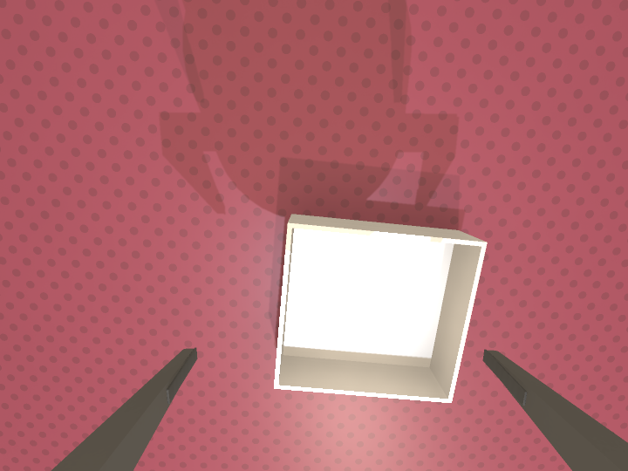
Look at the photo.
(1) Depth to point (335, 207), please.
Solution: 0.199 m
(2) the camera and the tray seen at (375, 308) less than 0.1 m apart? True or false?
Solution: false
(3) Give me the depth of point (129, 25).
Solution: 0.177 m
